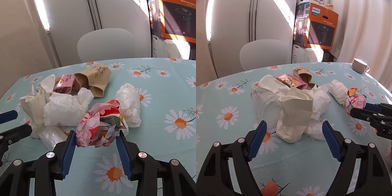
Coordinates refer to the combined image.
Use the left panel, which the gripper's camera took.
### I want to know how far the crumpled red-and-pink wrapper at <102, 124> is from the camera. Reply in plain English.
In camera coordinates, the crumpled red-and-pink wrapper at <102, 124> has a depth of 4.0 inches.

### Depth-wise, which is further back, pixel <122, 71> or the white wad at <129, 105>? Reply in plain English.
Of the pair pixel <122, 71> and the white wad at <129, 105>, the one farther out is pixel <122, 71>.

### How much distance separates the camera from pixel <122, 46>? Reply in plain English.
The photo places pixel <122, 46> at a depth of 27.2 inches.

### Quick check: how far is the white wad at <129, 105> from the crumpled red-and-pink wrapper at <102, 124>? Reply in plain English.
Measured point to point, the white wad at <129, 105> and the crumpled red-and-pink wrapper at <102, 124> are 2.5 inches apart.

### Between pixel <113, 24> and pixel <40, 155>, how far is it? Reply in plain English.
The straight-line distance between pixel <40, 155> and pixel <113, 24> is 43.2 inches.

